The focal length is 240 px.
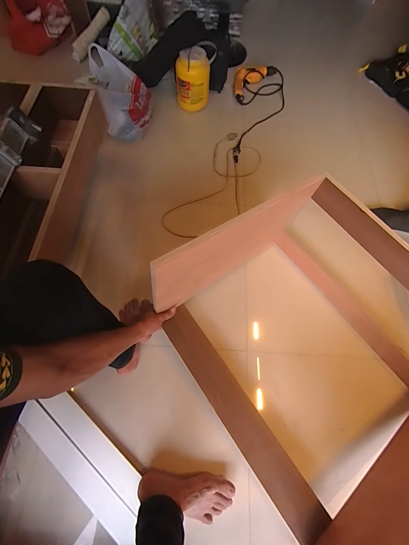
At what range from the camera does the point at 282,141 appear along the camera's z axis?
1.158 meters

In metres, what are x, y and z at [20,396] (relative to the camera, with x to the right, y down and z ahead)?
(-0.241, 0.162, 0.310)

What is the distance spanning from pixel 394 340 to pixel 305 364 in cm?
32.7

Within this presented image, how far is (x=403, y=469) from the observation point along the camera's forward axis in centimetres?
58.7

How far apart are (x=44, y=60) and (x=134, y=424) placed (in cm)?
181.6

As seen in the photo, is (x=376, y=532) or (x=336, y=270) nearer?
(x=376, y=532)

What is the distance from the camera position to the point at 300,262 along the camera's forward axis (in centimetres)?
91.7

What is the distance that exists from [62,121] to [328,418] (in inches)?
53.08

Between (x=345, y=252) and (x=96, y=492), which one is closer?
(x=96, y=492)

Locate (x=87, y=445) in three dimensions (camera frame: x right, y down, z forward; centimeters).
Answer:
(-33.5, 49.7, 67.9)

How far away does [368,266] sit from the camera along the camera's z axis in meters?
0.849

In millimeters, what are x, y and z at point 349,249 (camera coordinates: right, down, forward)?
(517, -80, 856)

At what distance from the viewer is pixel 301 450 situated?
692 millimetres

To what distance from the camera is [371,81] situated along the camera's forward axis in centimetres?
132.1

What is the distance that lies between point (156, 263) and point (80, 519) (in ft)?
2.338

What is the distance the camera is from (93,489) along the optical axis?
0.633m

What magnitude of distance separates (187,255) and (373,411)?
0.764 metres

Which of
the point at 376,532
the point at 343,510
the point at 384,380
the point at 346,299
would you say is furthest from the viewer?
the point at 346,299

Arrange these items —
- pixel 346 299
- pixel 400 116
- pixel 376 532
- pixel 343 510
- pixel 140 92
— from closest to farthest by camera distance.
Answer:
pixel 376 532 → pixel 343 510 → pixel 346 299 → pixel 140 92 → pixel 400 116

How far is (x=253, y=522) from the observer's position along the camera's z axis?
2.120 ft

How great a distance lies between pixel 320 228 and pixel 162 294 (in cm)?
60.7

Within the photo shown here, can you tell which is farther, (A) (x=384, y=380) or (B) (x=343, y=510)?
(A) (x=384, y=380)

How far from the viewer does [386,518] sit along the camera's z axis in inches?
19.73
